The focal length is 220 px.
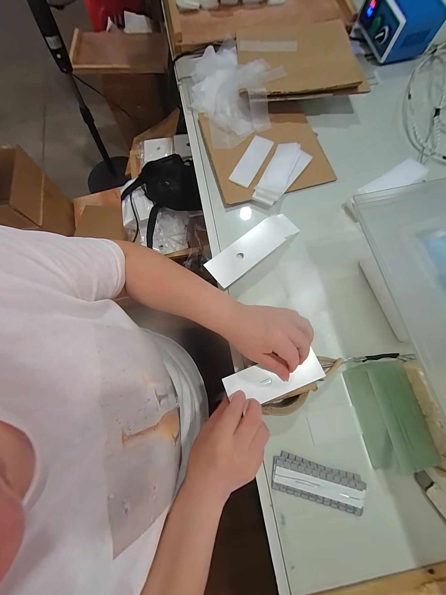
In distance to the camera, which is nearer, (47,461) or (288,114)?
(47,461)

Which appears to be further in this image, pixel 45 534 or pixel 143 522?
pixel 143 522

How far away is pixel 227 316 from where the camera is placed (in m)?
0.310

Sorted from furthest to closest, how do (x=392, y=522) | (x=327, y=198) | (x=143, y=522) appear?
1. (x=327, y=198)
2. (x=392, y=522)
3. (x=143, y=522)

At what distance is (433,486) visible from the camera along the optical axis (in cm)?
31.7

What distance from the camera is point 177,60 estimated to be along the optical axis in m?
0.573

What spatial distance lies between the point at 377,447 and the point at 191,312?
35.3cm

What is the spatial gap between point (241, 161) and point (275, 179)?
0.309 feet

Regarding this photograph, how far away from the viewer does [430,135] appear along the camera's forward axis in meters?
0.498

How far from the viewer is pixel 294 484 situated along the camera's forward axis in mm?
322

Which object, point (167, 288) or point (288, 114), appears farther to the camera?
point (288, 114)

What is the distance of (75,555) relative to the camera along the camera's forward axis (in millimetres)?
164

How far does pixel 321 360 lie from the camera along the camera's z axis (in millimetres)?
349

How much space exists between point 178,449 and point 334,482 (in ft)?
0.771

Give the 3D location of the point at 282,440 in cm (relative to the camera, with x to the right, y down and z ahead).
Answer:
(9.3, 22.2, 34.1)

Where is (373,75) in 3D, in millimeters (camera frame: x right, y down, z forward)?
(387, -570, 564)

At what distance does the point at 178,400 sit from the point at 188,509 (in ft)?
0.435

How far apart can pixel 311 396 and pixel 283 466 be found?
11.0 cm

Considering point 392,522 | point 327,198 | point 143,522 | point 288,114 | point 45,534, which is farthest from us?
point 288,114

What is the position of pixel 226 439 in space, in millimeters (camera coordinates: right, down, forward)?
(4, 170, 263)

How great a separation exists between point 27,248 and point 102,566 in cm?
28.7

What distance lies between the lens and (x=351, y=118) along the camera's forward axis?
527 mm

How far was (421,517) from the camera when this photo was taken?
31.6 centimetres
